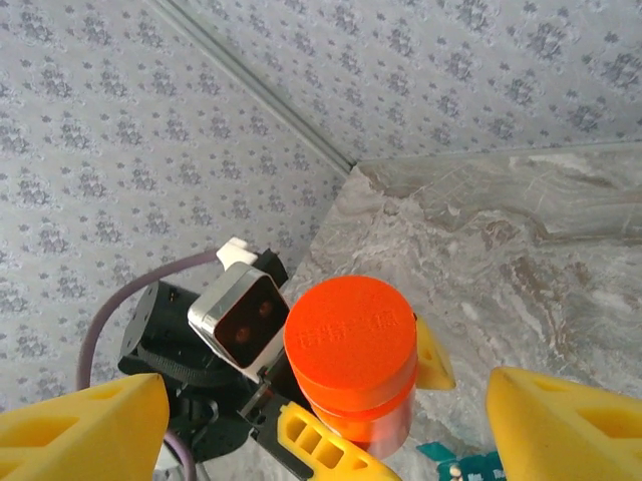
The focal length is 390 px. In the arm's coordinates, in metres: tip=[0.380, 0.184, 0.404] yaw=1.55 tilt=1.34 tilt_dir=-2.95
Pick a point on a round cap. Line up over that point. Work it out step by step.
Round cap: at (351, 331)
Spot straight below the gripper: below the picture
Gap right in the picture ≈ -0.015 m
Gap up in the picture ≈ 0.039 m
Picture right, in the arm's axes = (cos(yaw), sin(yaw)) = (cos(1.55), sin(1.55)) = (0.021, 1.000)
Picture up, in the arm's axes = (-sin(yaw), cos(yaw)) = (-1.000, 0.021)
Move = gap right * picture right + gap up * picture up = -0.015 * (0.021, 1.000) + 0.039 * (-1.000, 0.021) = (-0.039, -0.014) m
New position = tip + move = (0.380, 0.184) + (-0.039, -0.014) = (0.341, 0.170) m
Length of the move = sqrt((-0.039)^2 + (-0.014)^2) = 0.041 m
Lined up before the move (within 0.02 m)? 0.041 >= 0.02, so no
